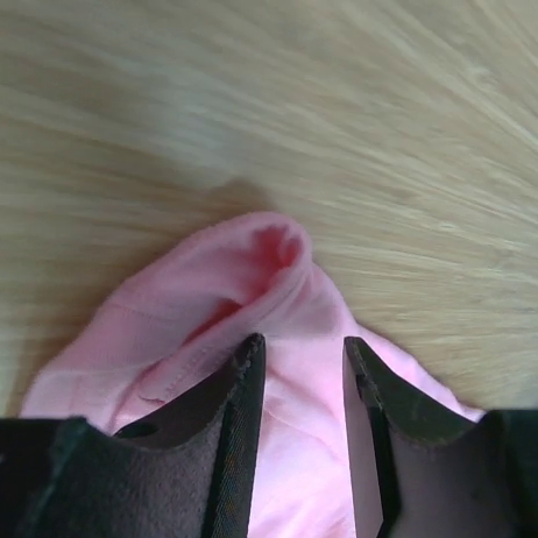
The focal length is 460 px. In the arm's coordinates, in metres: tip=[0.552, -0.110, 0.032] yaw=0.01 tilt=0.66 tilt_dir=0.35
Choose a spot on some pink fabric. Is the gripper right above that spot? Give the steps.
Pink fabric: pixel (243, 276)
Going straight down, the gripper lands at: (295, 327)
Gap right in the image ≈ -0.016 m
Gap up in the image ≈ 0.027 m
Image right, in the arm's axes = (cos(yaw), sin(yaw)) = (cos(0.01), sin(0.01)) = (1.000, 0.010)
Image up, in the arm's axes = (-sin(yaw), cos(yaw)) = (-0.010, 1.000)
Move = gap right × image right + gap up × image up = -0.016 × (1.000, 0.010) + 0.027 × (-0.010, 1.000) = (-0.016, 0.027) m
New position = tip + move = (0.552, -0.110) + (-0.016, 0.027) = (0.536, -0.083) m
Length of the move = √((-0.016)² + 0.027²) = 0.031 m
Lined up (within 0.02 m)? 0.031 ≥ 0.02, so no
